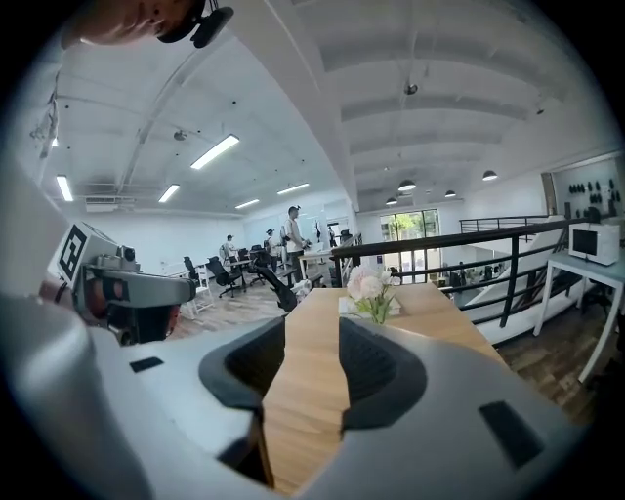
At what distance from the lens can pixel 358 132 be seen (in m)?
3.079

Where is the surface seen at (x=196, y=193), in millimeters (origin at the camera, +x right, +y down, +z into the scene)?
(-4495, -2145, 4686)

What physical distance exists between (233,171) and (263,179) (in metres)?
1.195

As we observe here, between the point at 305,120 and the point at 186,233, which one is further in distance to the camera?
the point at 186,233

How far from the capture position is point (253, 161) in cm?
382.5

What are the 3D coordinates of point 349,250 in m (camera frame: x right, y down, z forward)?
(0.262, 0.012, 1.030)

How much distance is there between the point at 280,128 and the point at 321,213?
321.0 centimetres

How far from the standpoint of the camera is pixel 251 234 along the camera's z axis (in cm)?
576.5

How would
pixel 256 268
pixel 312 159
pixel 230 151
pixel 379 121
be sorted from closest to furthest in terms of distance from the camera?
pixel 256 268, pixel 379 121, pixel 230 151, pixel 312 159

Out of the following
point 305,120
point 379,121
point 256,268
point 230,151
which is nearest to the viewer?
point 305,120

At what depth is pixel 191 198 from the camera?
453.1 cm

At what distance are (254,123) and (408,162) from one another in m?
5.260

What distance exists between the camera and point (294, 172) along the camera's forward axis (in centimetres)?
495.4

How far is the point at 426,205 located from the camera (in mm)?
5301

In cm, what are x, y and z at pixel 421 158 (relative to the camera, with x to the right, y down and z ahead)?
(395.5, -327.4, 413.1)

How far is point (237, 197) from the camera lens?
5.897 meters

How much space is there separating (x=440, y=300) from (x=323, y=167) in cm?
539.9

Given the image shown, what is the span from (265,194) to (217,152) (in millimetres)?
3762

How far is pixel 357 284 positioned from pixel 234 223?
6949mm

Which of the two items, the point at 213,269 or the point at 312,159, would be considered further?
the point at 312,159

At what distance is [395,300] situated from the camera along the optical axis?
0.614m

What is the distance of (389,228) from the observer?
5828 mm

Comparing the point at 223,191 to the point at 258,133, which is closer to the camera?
the point at 258,133
